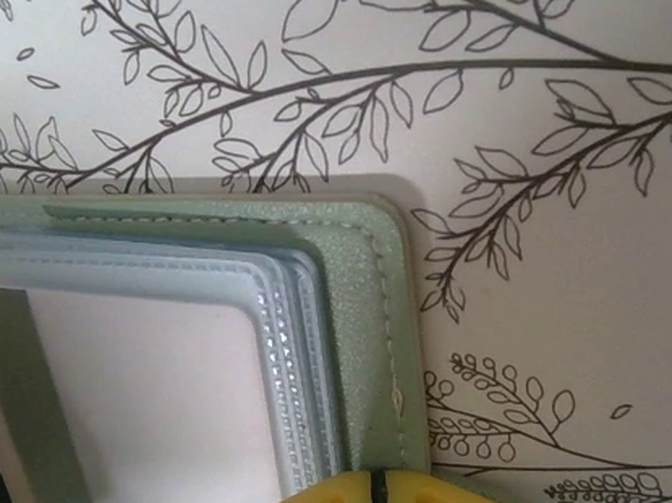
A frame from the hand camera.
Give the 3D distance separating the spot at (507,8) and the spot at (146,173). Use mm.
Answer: ~55 millimeters
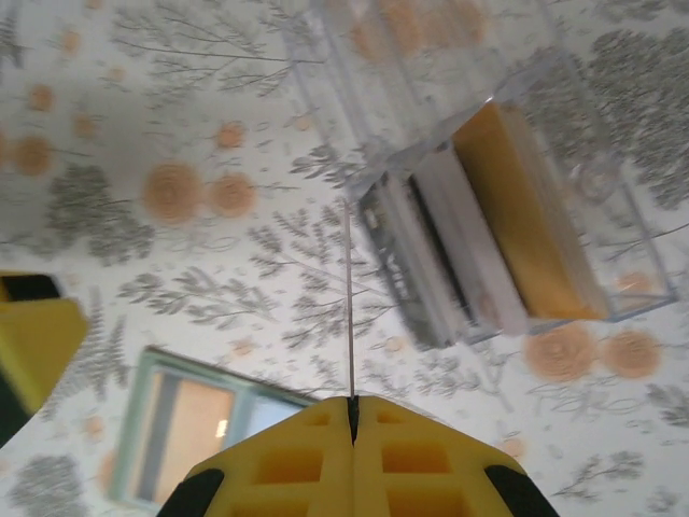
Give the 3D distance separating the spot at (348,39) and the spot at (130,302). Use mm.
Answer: ~221 millimeters
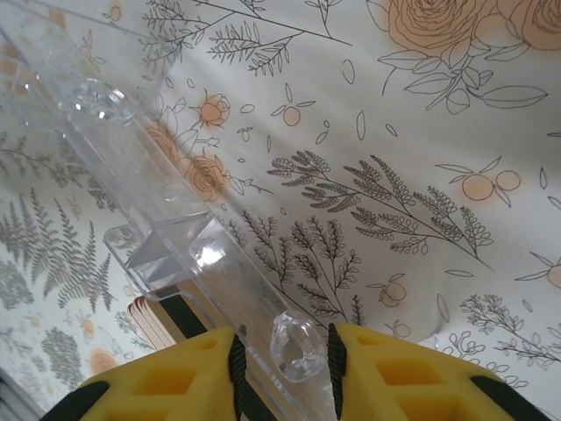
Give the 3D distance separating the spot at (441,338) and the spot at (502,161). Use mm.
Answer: ~84 millimeters
